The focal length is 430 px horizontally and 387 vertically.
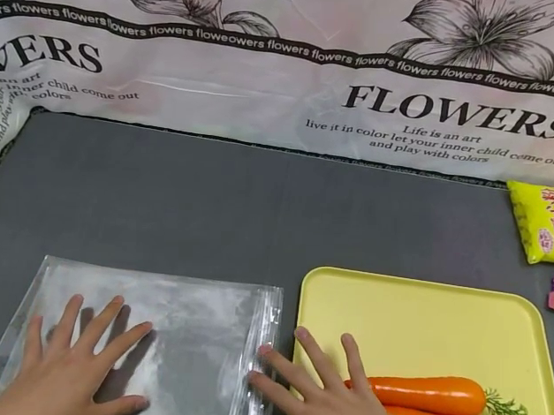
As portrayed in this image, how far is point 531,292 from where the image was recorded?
0.572 meters

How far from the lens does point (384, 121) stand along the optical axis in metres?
0.617

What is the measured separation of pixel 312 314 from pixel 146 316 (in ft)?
0.667

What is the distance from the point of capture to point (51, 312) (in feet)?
1.599

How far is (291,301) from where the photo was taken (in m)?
0.526

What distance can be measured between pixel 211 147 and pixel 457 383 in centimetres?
48.2

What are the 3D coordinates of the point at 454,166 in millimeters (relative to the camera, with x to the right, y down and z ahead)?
(278, -70, 680)

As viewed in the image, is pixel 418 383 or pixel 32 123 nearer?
pixel 418 383

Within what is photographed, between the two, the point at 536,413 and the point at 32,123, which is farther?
the point at 32,123

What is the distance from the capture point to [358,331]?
494 mm

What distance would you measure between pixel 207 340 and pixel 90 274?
0.176 meters

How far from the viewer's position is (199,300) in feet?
1.724

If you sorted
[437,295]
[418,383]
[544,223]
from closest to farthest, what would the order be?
[418,383]
[437,295]
[544,223]

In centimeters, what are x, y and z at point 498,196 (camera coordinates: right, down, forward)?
(33.6, -1.7, 65.9)

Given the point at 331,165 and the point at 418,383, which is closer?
the point at 418,383

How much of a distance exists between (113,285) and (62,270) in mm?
66

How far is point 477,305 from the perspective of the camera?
533mm

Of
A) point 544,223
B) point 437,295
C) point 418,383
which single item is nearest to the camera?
point 418,383

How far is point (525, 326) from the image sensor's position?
53.0cm

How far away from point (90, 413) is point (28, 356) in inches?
3.76

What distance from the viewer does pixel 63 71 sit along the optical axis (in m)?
0.593

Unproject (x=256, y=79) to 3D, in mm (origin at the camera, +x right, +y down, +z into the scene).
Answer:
(-27, -187, 573)

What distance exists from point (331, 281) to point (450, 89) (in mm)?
311
